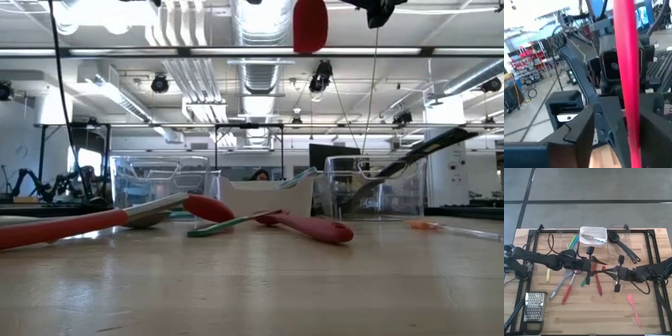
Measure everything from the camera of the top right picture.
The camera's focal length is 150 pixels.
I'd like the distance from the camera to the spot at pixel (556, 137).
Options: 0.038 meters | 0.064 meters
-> 0.064 meters
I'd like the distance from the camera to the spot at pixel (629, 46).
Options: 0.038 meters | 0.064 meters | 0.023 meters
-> 0.064 meters
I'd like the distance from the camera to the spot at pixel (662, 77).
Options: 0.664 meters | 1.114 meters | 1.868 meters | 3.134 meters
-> 0.664 meters
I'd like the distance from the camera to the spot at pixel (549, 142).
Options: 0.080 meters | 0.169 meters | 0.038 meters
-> 0.038 meters
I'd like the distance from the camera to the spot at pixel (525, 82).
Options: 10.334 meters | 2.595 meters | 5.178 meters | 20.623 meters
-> 5.178 meters
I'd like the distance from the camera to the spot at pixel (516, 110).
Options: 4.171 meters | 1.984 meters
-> 4.171 meters
